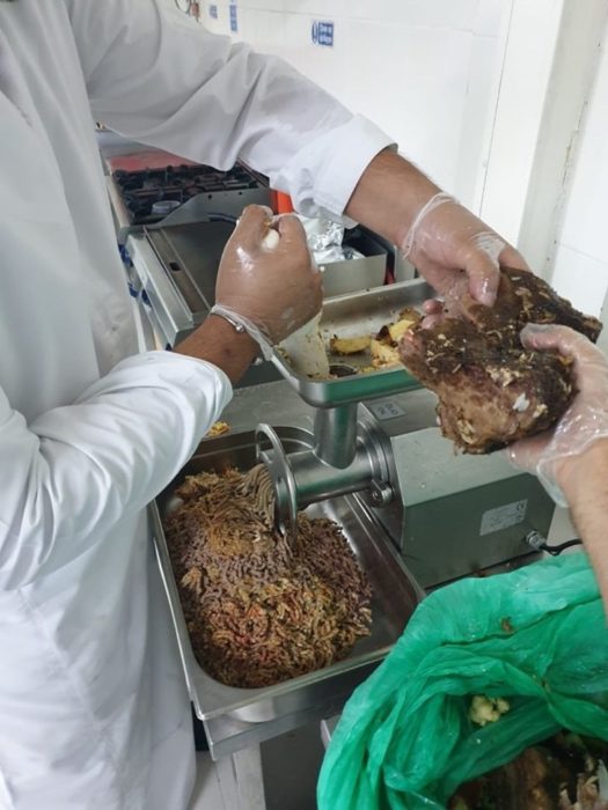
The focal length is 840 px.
**In the real world, how wide is the grinder feed tray at x=357, y=325?**
208 mm.

**What's the distance to the stainless steel tray at x=363, y=545 from the camera position?**
1002 mm.

**Tell me which of the grinder feed tray at x=357, y=325 and the pile of ground food at x=262, y=582 is more distant from the lens.**
The grinder feed tray.

**What's the actual width across the meat grinder at x=400, y=457?**
200 mm.

**I need the width of the stainless steel tray at x=363, y=545.**
311 mm.

**I need the width of the chunk of cooked meat at x=497, y=363.**
150 mm.

